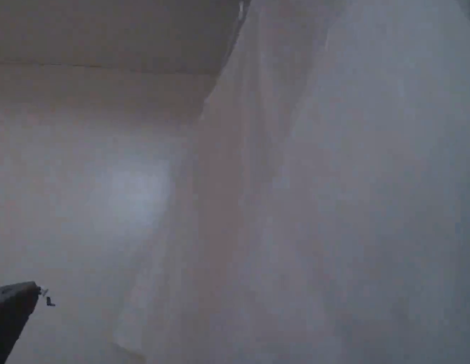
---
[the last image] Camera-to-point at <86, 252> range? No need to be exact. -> That's 0.52 meters.
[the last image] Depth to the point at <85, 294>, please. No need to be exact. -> It's about 0.51 meters away.
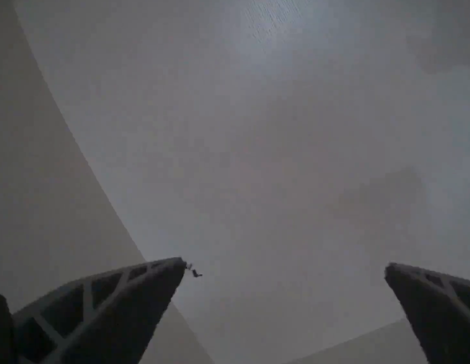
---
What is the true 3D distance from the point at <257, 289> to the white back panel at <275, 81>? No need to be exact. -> About 0.37 meters.
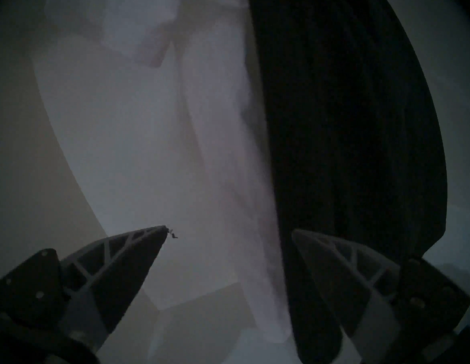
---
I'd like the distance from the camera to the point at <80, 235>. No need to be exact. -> Roughly 0.43 meters from the viewpoint.
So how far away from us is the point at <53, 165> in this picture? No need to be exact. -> 0.41 meters, roughly.
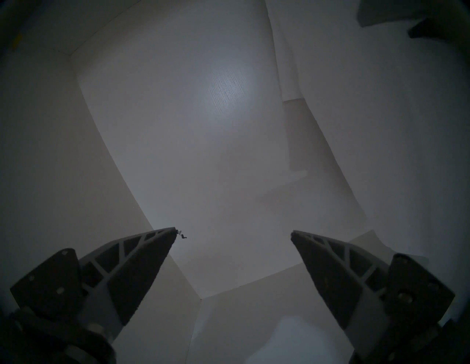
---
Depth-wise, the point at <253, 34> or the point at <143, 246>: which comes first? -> The point at <143, 246> is in front.
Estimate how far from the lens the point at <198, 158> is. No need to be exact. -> 0.50 meters, roughly.
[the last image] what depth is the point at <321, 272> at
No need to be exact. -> About 0.08 meters.
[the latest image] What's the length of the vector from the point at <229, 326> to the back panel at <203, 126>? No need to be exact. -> Around 0.58 meters.
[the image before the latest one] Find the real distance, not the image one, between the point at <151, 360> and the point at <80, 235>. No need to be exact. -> ~0.38 meters
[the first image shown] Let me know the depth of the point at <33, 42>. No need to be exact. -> Its depth is about 0.51 meters.
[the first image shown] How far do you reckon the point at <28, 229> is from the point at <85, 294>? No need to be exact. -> I get 0.14 meters.
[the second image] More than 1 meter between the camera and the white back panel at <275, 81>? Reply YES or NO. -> NO
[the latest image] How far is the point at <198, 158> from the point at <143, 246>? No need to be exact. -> I get 0.43 meters.
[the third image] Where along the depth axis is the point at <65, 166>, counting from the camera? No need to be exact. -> It's 0.45 meters away.
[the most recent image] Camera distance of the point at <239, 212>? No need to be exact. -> Looks like 0.53 meters.
